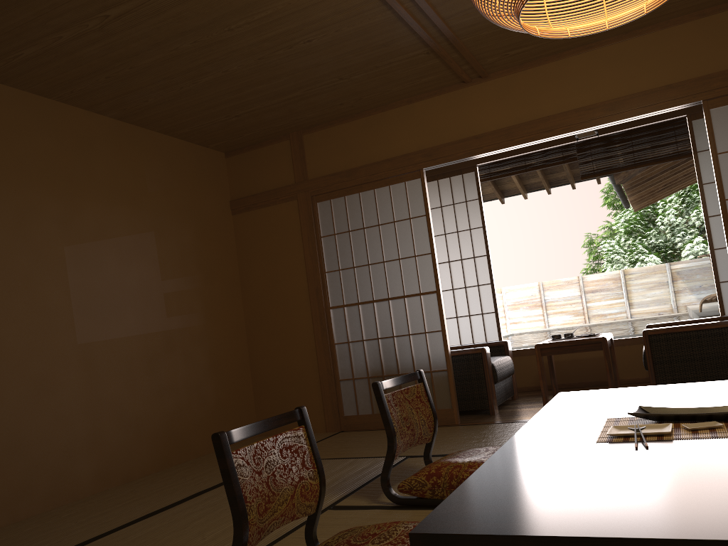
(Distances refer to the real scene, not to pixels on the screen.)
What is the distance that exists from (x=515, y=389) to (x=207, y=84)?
11.7 ft

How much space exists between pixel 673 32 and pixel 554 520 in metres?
3.84

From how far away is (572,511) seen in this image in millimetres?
1294

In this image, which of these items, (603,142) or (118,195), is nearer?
(118,195)

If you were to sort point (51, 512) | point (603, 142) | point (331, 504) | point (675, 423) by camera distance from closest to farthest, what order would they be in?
point (675, 423), point (331, 504), point (51, 512), point (603, 142)

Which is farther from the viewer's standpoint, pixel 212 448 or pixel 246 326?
pixel 246 326

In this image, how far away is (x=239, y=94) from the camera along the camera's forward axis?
435cm

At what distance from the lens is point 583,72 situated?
14.1ft

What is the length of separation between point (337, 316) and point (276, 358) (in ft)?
11.7

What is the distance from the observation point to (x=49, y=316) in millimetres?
3781

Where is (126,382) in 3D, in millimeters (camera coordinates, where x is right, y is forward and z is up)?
(-1594, 4225, -647)

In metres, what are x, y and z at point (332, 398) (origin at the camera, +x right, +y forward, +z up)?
(-0.26, 5.10, -0.91)

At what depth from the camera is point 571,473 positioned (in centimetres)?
158

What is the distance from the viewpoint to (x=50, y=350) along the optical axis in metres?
3.75

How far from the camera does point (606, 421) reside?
86.8 inches

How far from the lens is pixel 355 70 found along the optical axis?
13.8 feet

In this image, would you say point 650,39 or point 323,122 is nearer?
point 650,39

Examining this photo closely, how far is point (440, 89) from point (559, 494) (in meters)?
3.83

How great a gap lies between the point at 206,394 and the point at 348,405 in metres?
3.63

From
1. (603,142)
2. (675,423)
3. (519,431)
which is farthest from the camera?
(603,142)

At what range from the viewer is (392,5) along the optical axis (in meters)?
3.37

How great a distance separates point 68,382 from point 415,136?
9.70ft

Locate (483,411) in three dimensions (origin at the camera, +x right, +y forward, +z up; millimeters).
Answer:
(974, 5124, -1027)
